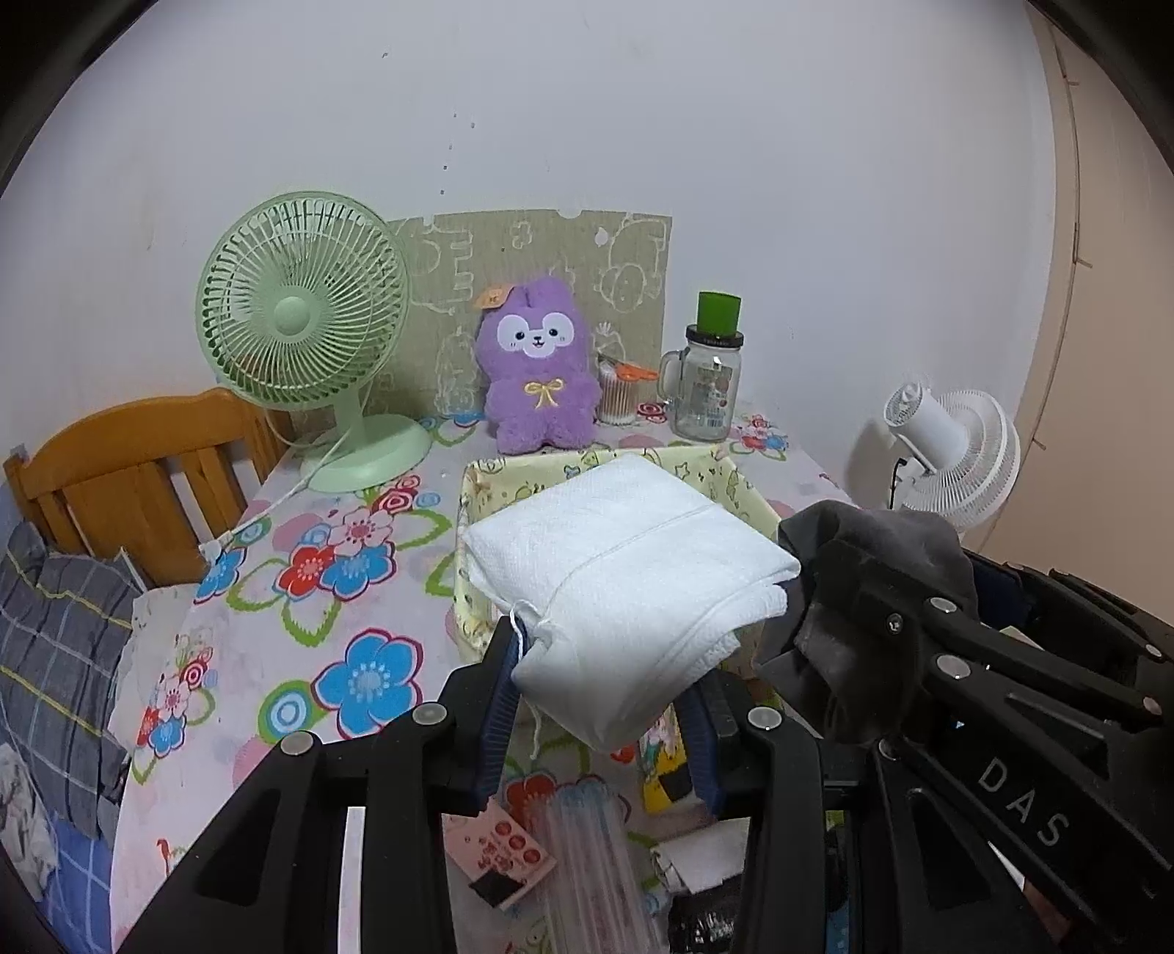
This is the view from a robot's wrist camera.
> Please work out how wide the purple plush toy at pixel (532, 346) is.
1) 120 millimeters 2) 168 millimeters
1
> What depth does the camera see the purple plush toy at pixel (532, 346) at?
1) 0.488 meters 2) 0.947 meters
1
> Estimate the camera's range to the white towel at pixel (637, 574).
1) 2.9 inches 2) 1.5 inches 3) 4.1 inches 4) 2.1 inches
3
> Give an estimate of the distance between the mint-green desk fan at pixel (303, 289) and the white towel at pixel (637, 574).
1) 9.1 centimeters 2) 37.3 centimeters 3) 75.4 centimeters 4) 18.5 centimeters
2
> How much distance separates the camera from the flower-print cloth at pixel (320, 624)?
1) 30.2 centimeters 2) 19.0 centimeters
1
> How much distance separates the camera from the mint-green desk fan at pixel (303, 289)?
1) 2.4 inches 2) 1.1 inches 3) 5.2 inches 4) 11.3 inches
4
